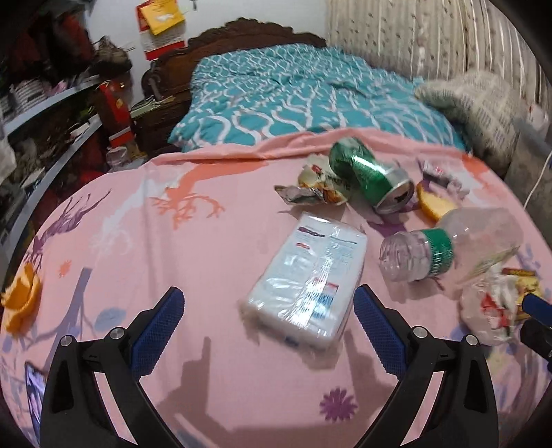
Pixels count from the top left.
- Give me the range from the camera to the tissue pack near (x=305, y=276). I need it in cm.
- Approximately 13.7 centimeters
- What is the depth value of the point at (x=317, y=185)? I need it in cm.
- Approximately 22.2 centimeters
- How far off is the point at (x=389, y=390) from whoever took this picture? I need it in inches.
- Approximately 4.0 inches
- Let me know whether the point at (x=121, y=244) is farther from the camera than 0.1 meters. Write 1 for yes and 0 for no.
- 1
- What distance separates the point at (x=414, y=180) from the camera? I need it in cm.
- Approximately 27.2 centimeters
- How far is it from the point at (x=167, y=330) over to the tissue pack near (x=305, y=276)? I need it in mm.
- Approximately 91 millimeters
